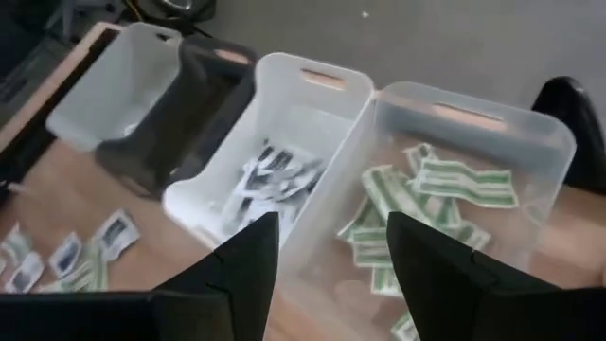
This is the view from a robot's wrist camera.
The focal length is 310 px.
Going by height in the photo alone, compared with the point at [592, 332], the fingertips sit higher.
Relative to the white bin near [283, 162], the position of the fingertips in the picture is lower.
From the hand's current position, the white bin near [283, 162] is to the left.
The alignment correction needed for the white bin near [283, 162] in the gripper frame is 38 millimeters to the left and 55 millimeters down.
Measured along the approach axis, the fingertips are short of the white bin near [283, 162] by 225 millimeters.
